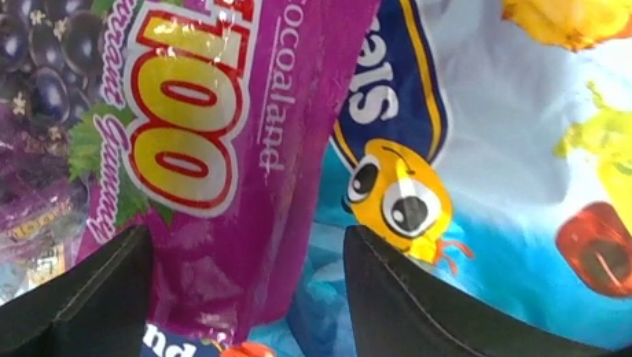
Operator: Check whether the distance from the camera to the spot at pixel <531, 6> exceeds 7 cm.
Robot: Yes.
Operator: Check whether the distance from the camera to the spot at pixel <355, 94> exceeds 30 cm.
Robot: No.
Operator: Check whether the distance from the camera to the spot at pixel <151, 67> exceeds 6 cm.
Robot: Yes.
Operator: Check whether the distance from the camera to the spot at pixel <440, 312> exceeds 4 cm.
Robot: Yes.
